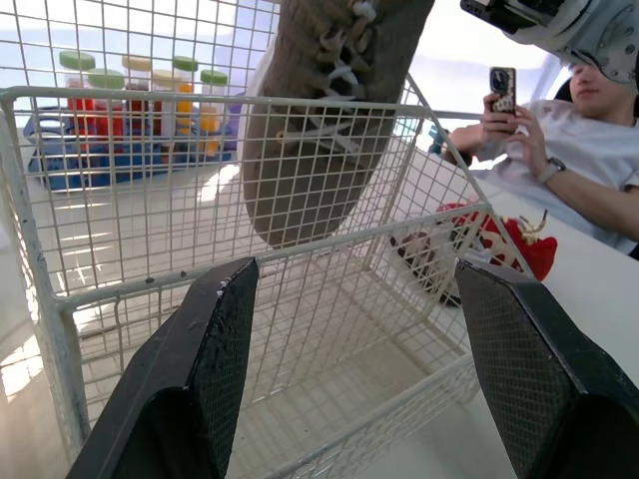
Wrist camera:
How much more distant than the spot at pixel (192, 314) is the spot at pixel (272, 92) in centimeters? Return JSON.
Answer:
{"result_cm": 17.2}
